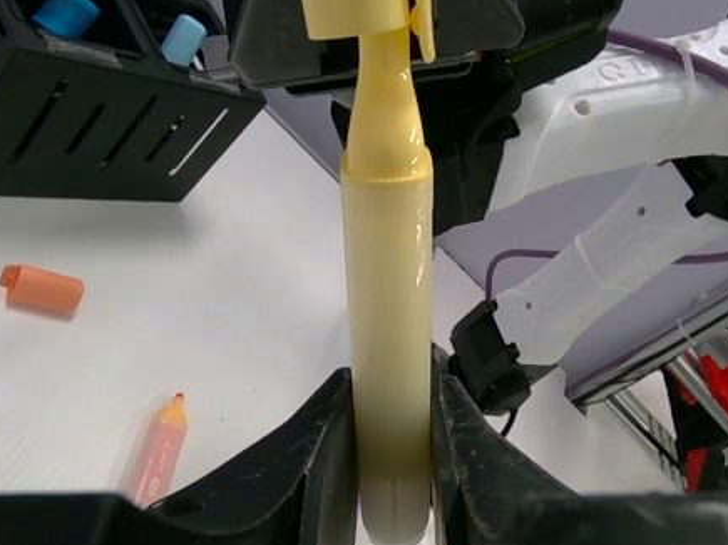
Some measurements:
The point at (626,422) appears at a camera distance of 1012 mm.
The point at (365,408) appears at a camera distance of 119 mm.
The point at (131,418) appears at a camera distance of 426 mm.
